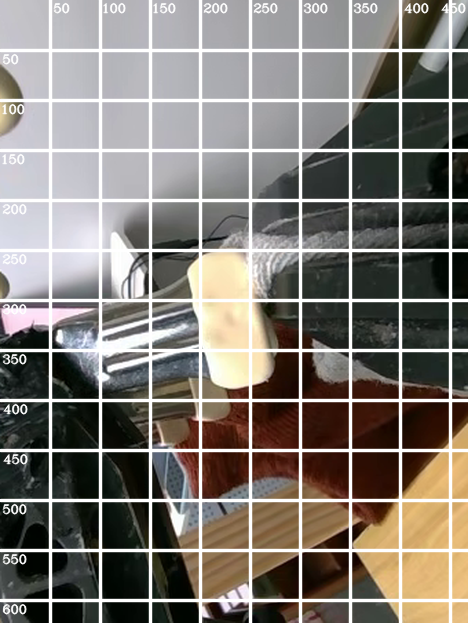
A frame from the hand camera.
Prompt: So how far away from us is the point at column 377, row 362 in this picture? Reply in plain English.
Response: Looking through the camera, the point at column 377, row 362 is about 69 millimeters away.

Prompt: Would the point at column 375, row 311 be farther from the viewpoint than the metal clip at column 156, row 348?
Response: No

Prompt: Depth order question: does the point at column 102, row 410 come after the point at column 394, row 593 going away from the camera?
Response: No

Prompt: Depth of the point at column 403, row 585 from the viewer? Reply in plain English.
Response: Along the camera's viewing axis, the point at column 403, row 585 is 464 millimeters out.

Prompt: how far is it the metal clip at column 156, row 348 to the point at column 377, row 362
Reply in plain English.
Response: distance from the metal clip at column 156, row 348 to the point at column 377, row 362 is roughly 39 millimeters

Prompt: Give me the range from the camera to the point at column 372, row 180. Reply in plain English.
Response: The point at column 372, row 180 is at a depth of 65 millimeters.

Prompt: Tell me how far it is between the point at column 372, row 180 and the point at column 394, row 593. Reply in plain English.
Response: Measured in 3D, the distance from the point at column 372, row 180 to the point at column 394, row 593 is 507 millimeters.

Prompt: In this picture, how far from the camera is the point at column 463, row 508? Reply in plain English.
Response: Relative to the camera, the point at column 463, row 508 sits at a depth of 375 millimeters.

